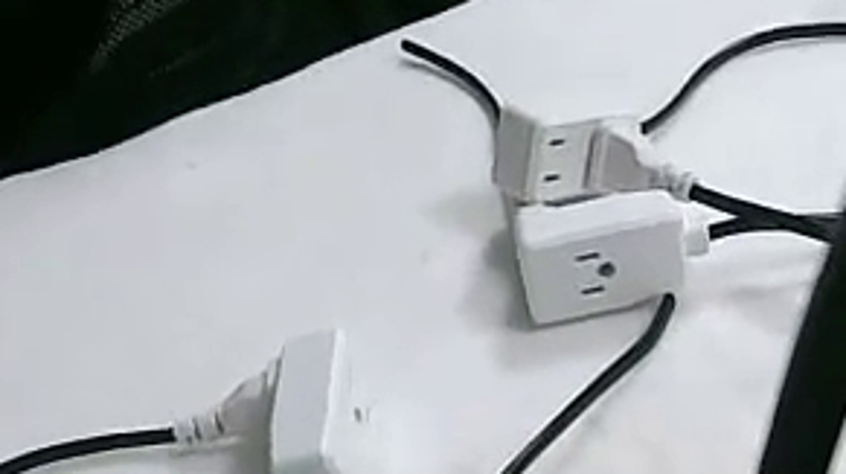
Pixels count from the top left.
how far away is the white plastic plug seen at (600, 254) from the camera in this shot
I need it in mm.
That's 349 mm.
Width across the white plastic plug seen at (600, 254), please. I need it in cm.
Best guess: 3.1 cm.
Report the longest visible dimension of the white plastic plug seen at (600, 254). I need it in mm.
It comes to about 53 mm.
